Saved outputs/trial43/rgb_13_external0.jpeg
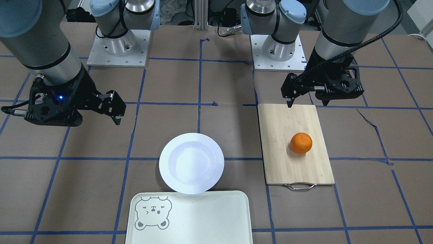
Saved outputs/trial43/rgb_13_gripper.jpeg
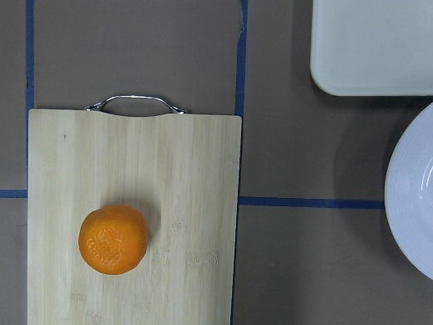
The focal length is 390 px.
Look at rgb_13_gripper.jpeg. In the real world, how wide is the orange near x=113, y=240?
The width across the orange near x=113, y=240 works out to 69 mm.

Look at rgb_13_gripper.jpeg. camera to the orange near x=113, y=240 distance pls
In camera coordinates, the orange near x=113, y=240 has a depth of 380 mm.

